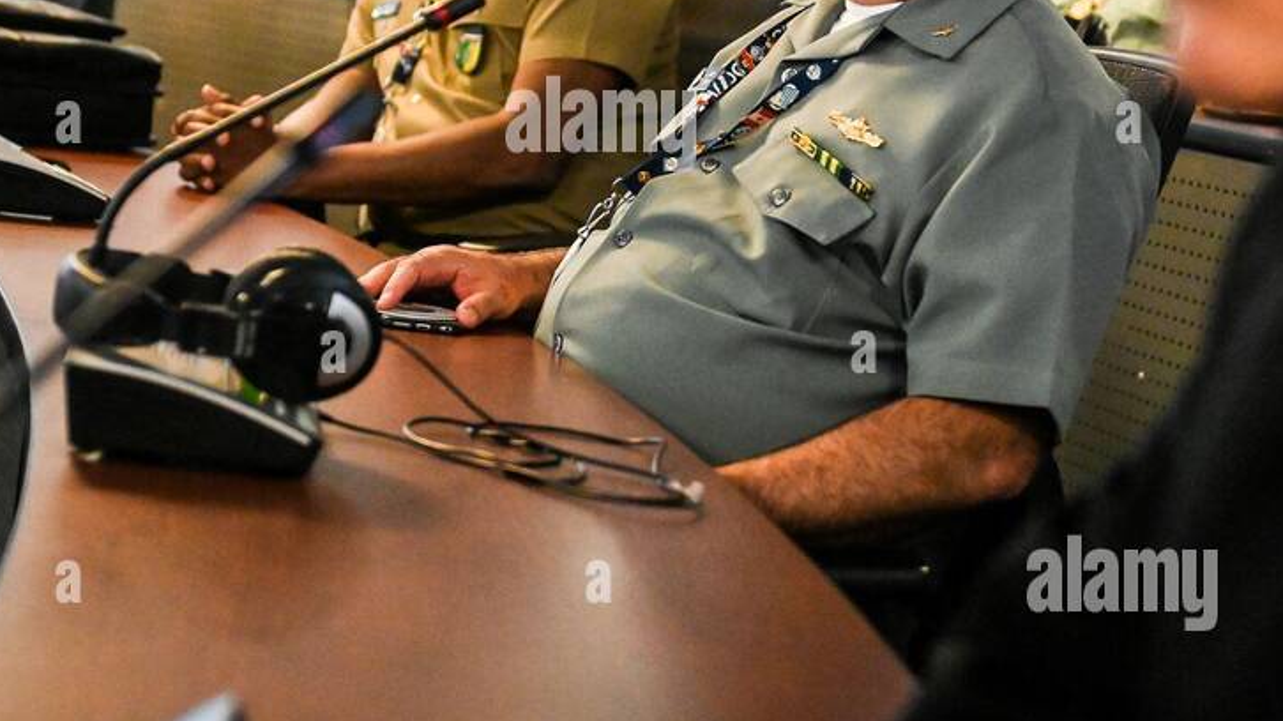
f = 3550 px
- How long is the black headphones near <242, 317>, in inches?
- 8.6 inches.
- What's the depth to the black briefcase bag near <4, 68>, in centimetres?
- 364.8 centimetres.
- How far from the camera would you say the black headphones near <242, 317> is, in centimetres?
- 237.2 centimetres.
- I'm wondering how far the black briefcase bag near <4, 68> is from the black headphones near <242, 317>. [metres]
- 1.347 metres.
